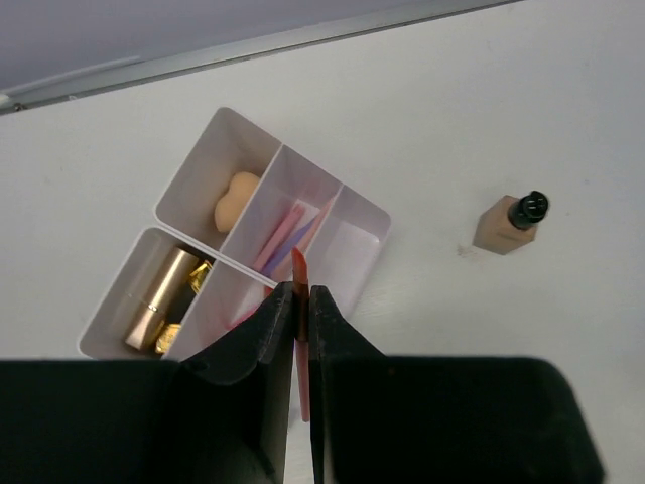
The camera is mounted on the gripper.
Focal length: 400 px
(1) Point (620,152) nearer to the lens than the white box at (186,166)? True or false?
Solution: false
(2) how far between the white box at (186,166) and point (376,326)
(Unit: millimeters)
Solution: About 217mm apart.
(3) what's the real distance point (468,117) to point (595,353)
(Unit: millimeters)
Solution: Close to 254mm.
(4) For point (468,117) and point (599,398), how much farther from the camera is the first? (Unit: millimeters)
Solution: Depth difference is 62mm.
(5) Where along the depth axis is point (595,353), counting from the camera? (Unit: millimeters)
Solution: Somewhere near 350mm.
